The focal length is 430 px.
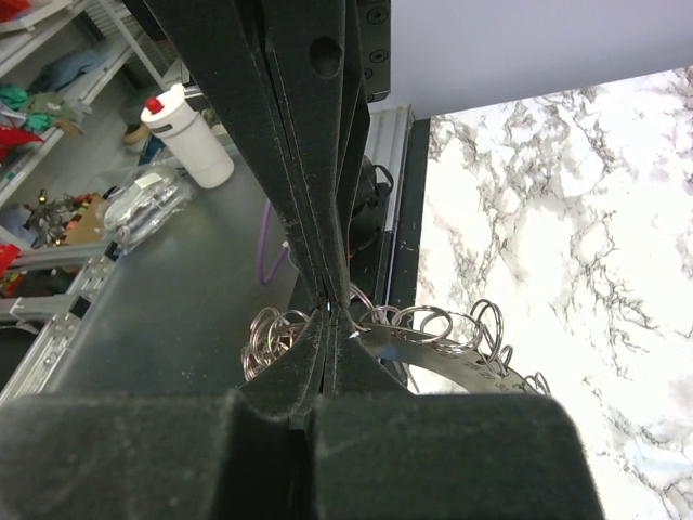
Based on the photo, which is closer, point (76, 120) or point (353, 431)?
point (353, 431)

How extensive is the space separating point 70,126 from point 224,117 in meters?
2.265

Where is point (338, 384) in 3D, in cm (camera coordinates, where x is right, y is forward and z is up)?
(-0.2, 8.3, -2.4)

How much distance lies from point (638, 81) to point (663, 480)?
1.700ft

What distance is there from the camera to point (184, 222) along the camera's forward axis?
753 millimetres

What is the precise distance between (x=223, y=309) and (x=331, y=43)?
529mm

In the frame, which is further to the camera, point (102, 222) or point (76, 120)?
point (76, 120)

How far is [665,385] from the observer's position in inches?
14.04

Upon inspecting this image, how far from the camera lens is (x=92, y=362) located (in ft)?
2.021

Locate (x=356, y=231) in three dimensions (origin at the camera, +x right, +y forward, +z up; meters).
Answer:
(0.009, 0.540, 0.039)

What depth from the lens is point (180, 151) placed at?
28.21 inches

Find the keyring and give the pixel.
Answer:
[455, 363]

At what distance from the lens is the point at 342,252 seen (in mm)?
138

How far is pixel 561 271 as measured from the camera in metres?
0.453

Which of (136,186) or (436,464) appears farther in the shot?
(136,186)

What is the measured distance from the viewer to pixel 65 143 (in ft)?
7.280

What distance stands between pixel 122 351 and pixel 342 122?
1.963 ft

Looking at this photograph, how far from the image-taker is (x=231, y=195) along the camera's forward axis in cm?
75.4
